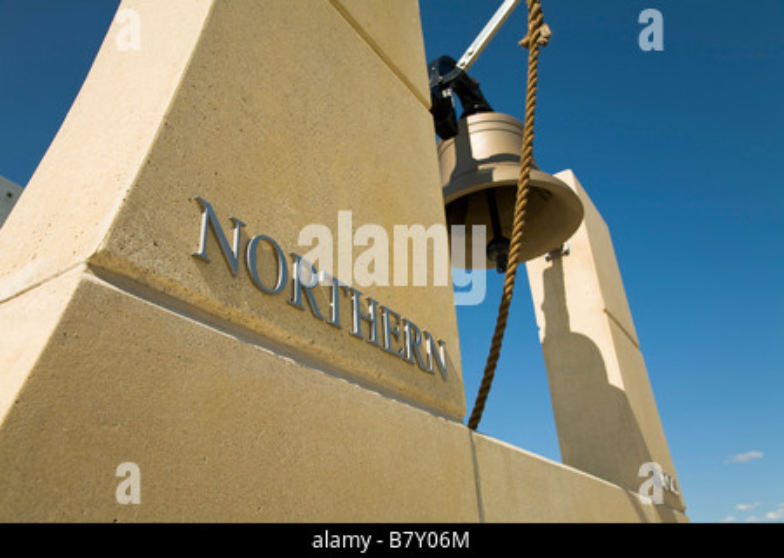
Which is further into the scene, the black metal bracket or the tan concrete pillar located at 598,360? The tan concrete pillar.
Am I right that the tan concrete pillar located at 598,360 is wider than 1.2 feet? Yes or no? Yes.
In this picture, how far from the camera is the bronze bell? ~10.2 feet.
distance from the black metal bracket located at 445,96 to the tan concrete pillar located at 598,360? ~5.4 feet.
